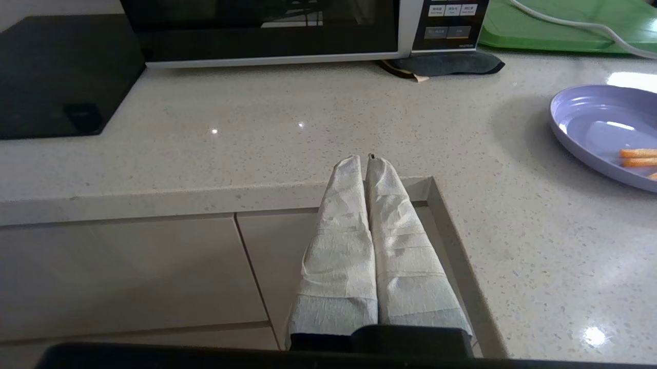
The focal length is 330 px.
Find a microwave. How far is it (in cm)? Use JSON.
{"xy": [195, 32], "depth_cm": 44.5}
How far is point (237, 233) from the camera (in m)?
0.397
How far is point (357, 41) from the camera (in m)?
0.469
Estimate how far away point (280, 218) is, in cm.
37.9
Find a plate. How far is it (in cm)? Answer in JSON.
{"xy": [603, 114], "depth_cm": 43.5}
